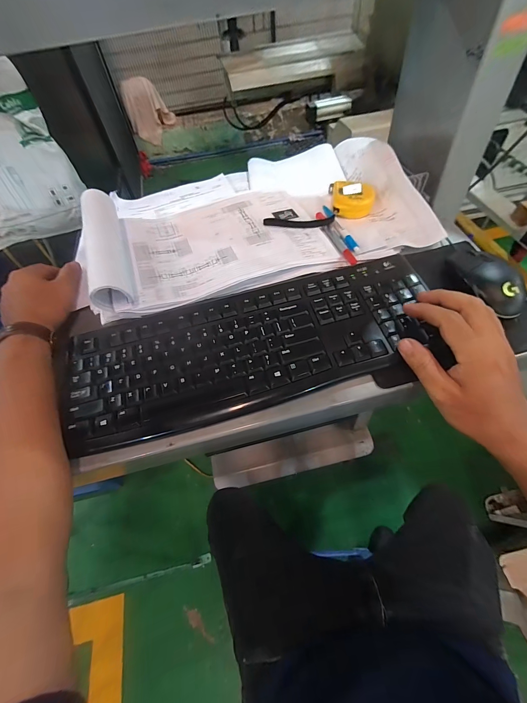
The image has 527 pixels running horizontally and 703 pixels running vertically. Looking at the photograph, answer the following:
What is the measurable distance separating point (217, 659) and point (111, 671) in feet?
1.214

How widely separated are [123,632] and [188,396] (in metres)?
1.329

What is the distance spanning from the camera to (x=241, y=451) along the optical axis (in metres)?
1.155

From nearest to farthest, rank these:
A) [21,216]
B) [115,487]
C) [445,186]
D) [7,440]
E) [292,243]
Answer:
1. [7,440]
2. [292,243]
3. [445,186]
4. [21,216]
5. [115,487]

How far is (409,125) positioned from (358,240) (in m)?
0.276

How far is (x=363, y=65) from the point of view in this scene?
1832 millimetres

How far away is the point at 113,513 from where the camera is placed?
4.174ft

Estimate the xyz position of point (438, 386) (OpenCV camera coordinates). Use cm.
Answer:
(17.0, 3.4, 27.9)

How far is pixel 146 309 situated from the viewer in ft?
1.092

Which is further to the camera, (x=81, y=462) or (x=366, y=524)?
(x=366, y=524)

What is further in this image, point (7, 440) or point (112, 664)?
point (112, 664)

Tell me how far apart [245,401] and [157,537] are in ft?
3.775

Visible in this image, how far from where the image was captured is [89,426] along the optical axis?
0.294 metres

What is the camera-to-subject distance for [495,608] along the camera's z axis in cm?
51.9

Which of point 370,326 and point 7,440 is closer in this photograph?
point 7,440

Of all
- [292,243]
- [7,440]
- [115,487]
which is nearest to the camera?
[7,440]

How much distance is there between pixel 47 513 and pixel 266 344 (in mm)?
256

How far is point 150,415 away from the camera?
11.76 inches

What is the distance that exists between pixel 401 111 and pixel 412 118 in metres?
0.035

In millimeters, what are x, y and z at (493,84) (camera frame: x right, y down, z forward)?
(299, -347, 373)

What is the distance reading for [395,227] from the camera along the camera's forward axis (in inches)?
17.26

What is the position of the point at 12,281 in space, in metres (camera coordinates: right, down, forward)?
(-0.312, -0.087, 0.358)

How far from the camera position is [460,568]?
540mm
